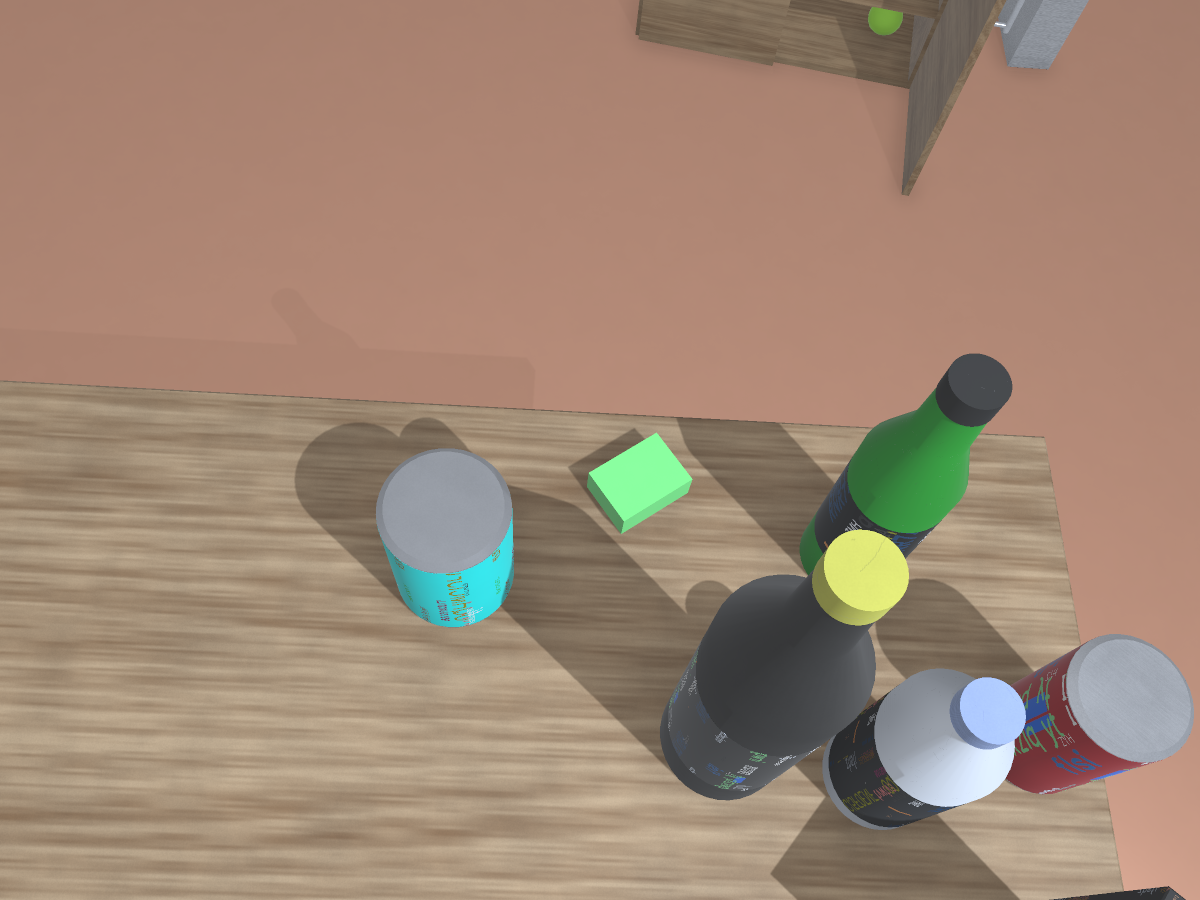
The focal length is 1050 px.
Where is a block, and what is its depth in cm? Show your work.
Pixel: (638, 482)
Opposite edges: (601, 505), (676, 458)
Size in the image = √((676 - 601)² + (505 - 458)²) = 89 px
True size ≈ 5.9 cm
Distance from the camera = focal length × true size / size in the image = 1050 × 5.9 / 89 = 69.6 cm
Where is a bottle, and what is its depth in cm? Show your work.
Pixel: (924, 749)
Opposite edges: (902, 683), (947, 809)
Size in the image = √((947 - 902)² + (809 - 683)²) = 134 px
True size ≈ 6.3 cm
Distance from the camera = focal length × true size / size in the image = 1050 × 6.3 / 134 = 49.4 cm
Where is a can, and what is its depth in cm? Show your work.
Pixel: (448, 535)
Opposite edges: (382, 539), (512, 535)
Size in the image = √((512 - 382)² + (539 - 535)²) = 130 px
True size ≈ 6.9 cm
Distance from the camera = focal length × true size / size in the image = 1050 × 6.9 / 130 = 55.7 cm
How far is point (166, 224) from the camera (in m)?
1.911
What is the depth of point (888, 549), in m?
0.371
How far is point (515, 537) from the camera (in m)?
0.685
